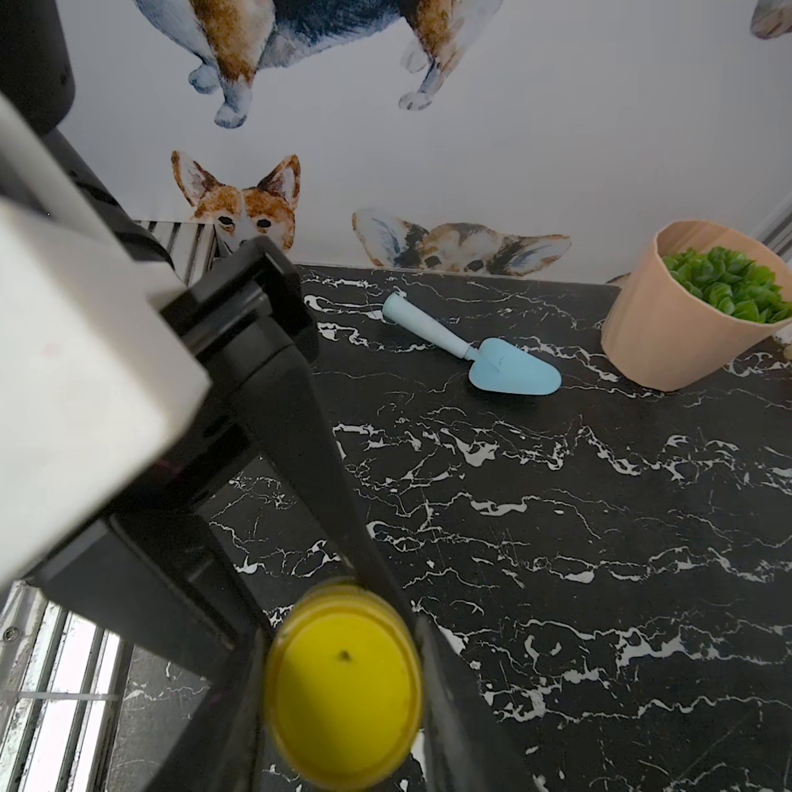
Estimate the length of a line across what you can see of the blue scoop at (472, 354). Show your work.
Real span ≈ 19.1 cm
Endpoints: (382, 309), (549, 393)
Apparent span = √((549 - 382)² + (393 - 309)²) = 187 px
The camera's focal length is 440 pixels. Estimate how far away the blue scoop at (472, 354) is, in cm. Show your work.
Depth = focal length · real span / apparent span = 440 · 19.1 / 187 = 44.9 cm
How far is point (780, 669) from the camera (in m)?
0.353
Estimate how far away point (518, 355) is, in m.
0.472
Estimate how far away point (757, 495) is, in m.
0.431
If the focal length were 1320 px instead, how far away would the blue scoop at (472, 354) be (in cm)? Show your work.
Depth = focal length · real span / apparent span = 1320 · 19.1 / 187 = 134.8 cm
